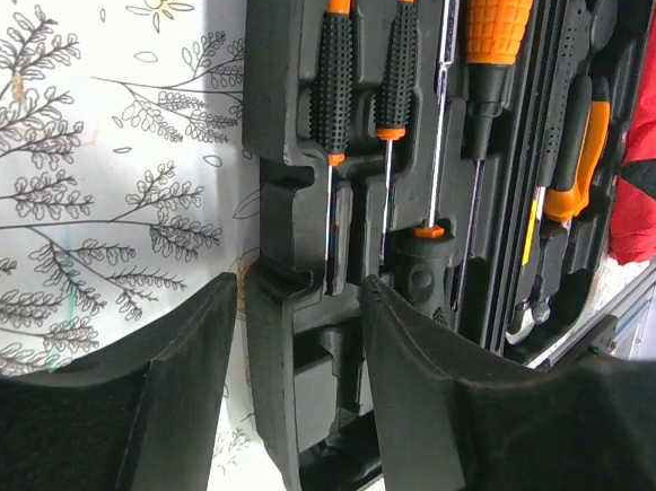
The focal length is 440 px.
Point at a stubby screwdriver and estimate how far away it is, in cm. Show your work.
Pixel: (329, 113)
Opposite edges: (311, 118), (349, 120)
Apparent size = √((349 - 311)² + (120 - 118)²) = 38 px
Physical size ≈ 1.2 cm
Distance = focal length · physical size / apparent size = 440 · 1.2 / 38 = 13.9 cm
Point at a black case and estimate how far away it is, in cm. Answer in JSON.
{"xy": [311, 384], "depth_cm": 16.2}
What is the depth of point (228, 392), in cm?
17.3
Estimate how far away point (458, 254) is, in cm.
21.0
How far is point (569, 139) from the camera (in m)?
0.265
